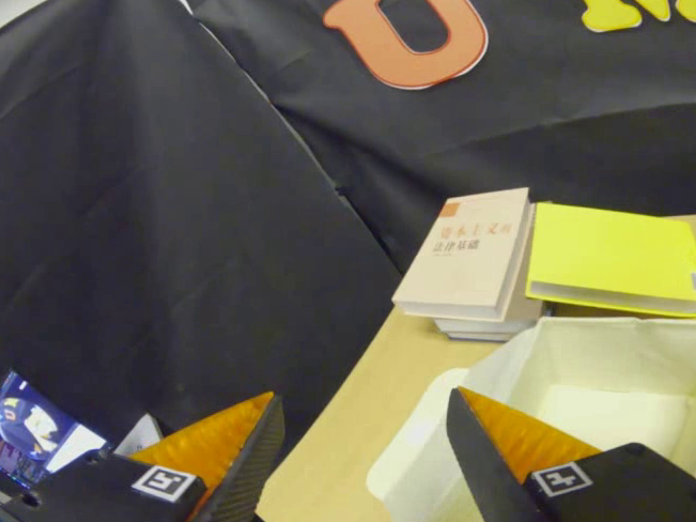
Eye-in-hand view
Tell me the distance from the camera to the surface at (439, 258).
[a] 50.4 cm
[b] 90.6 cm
a
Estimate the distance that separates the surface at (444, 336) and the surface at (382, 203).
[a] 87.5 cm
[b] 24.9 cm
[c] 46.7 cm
c
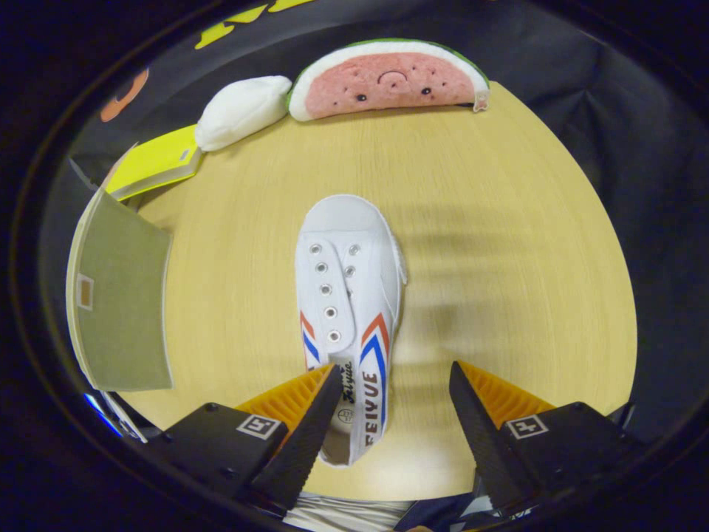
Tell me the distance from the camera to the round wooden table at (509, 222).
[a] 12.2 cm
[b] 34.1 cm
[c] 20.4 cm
c
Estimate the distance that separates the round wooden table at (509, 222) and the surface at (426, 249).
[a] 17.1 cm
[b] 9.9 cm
b
